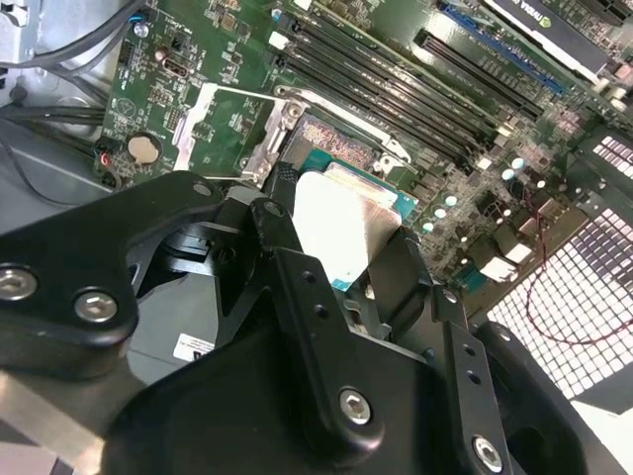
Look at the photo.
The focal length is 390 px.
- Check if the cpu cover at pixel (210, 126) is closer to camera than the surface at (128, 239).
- no
